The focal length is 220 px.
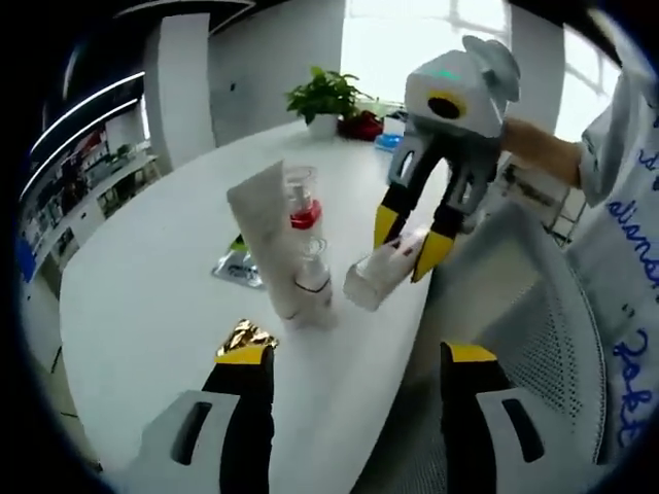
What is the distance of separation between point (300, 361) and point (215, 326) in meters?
0.127

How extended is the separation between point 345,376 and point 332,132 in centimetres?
102.1

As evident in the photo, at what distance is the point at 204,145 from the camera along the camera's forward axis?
2031 mm

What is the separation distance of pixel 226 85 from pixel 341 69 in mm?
1609

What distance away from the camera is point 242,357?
85 mm

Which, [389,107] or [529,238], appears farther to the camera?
[389,107]

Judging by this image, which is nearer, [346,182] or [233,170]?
[346,182]

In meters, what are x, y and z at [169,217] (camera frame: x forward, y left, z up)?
(0.436, 0.490, 0.097)

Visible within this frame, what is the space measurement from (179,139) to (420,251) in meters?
2.793

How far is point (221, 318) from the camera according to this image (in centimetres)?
25.0

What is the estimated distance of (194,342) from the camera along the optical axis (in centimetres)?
21.8

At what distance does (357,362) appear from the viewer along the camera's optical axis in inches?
8.71

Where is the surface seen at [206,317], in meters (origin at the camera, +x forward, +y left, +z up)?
(0.248, 0.200, -0.090)

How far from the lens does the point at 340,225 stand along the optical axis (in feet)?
1.331

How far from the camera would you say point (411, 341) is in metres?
0.240

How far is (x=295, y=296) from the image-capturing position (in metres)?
0.210

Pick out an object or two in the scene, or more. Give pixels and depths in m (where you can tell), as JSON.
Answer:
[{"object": "flat sachet", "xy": [239, 268], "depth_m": 0.316}, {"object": "white table", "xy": [154, 298]}, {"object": "white tube", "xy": [266, 242], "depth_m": 0.156}, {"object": "potted plant", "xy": [324, 100], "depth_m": 0.765}, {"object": "clear pump bottle", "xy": [306, 252]}, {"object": "crumpled gold wrapper", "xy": [245, 337], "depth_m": 0.235}]

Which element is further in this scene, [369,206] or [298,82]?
[298,82]
